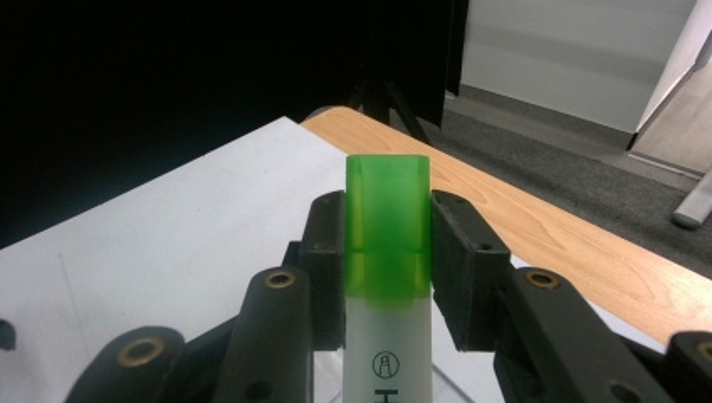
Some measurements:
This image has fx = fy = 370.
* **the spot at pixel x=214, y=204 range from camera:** 38.3 centimeters
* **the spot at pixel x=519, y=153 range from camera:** 148.2 centimeters
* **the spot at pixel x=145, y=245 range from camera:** 34.7 centimeters
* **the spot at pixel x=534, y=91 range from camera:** 153.7 centimeters
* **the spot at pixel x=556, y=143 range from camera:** 149.1 centimeters
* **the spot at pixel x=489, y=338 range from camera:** 7.1 centimeters
